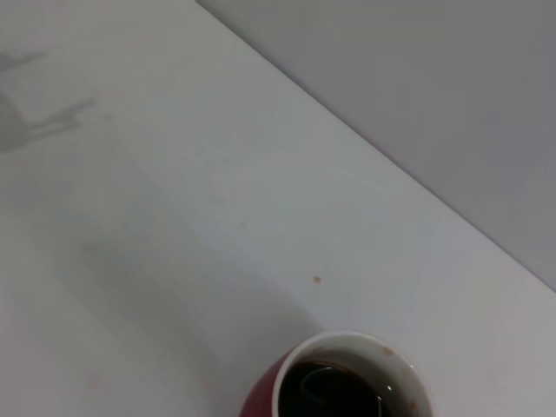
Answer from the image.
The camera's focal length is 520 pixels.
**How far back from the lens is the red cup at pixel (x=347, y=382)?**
30 cm.

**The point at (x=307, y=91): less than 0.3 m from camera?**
No

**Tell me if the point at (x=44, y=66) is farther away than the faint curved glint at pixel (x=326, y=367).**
Yes

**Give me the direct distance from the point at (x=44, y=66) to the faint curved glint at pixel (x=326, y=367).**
Just about 34 cm.

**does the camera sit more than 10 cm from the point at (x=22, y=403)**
Yes

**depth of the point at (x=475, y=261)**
Around 43 cm.

